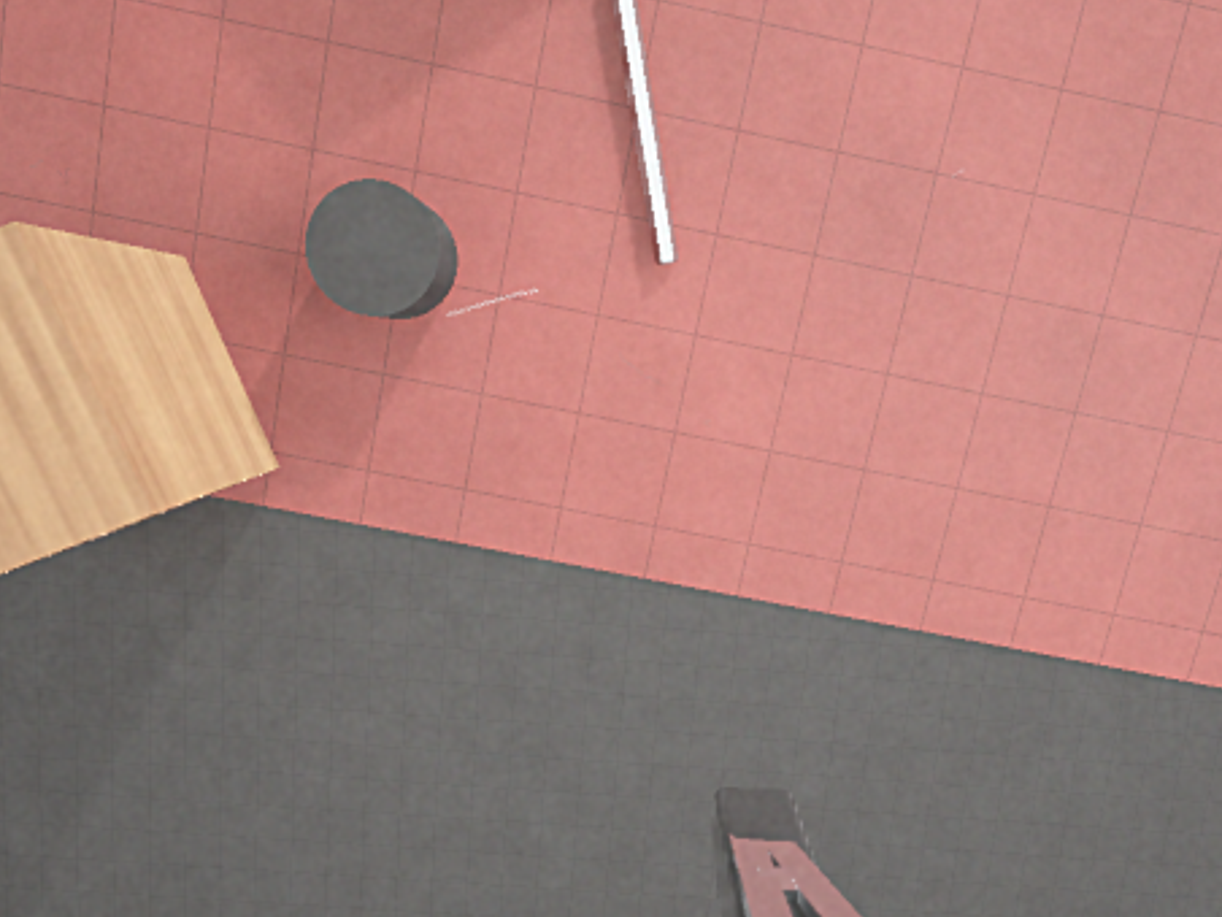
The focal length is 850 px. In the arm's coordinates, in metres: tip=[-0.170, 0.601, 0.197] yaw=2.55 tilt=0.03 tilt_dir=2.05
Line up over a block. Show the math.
Block: at (20, 398)
Where the gripper would land: (483, 565)
Offset right in the image ≈ -0.067 m
Offset up in the image ≈ 0.042 m
Image right, in the arm's axes = (cos(yaw), sin(yaw)) = (cos(2.55), sin(2.55)) = (-0.830, 0.558)
Image up, in the arm's axes = (-sin(yaw), cos(yaw)) = (-0.558, -0.830)
Move = offset right × image right + offset up × image up = -0.067 × (-0.830, 0.558) + 0.042 × (-0.558, -0.830) = (0.032, -0.072) m
Goal = tip + move = (-0.170, 0.601) + (0.032, -0.072) = (-0.138, 0.529) m
Length of the move = √(0.032² + (-0.072)²) = 0.079 m
Already lined up (within 0.02 m)? 0.079 ≥ 0.02, so no
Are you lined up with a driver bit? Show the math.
Driver bit: at (642, 112)
Where the gripper would land: (483, 565)
Offset right in the image ≈ 0.035 m
Offset up in the image ≈ 0.102 m
Image right, in the arm's axes = (cos(yaw), sin(yaw)) = (cos(2.55), sin(2.55)) = (-0.830, 0.558)
Image up, in the arm's axes = (-sin(yaw), cos(yaw)) = (-0.558, -0.830)
Move = offset right × image right + offset up × image up = 0.035 × (-0.830, 0.558) + 0.102 × (-0.558, -0.830) = (-0.086, -0.065) m
Goal = tip + move = (-0.170, 0.601) + (-0.086, -0.065) = (-0.256, 0.536) m
Length of the move = √((-0.086)² + (-0.065)²) = 0.108 m
Lined up (within 0.02 m)? 0.108 ≥ 0.02, so no
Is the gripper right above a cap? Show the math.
Cap: at (379, 250)
Where the gripper would land: (483, 565)
Offset right in the image ≈ -0.017 m
Offset up in the image ≈ 0.070 m
Image right, in the arm's axes = (cos(yaw), sin(yaw)) = (cos(2.55), sin(2.55)) = (-0.830, 0.558)
Image up, in the arm's axes = (-sin(yaw), cos(yaw)) = (-0.558, -0.830)
Move = offset right × image right + offset up × image up = -0.017 × (-0.830, 0.558) + 0.070 × (-0.558, -0.830) = (-0.025, -0.068) m
Goal = tip + move = (-0.170, 0.601) + (-0.025, -0.068) = (-0.195, 0.533) m
Length of the move = √((-0.025)² + (-0.068)²) = 0.072 m
Lined up (within 0.02 m)? 0.072 ≥ 0.02, so no
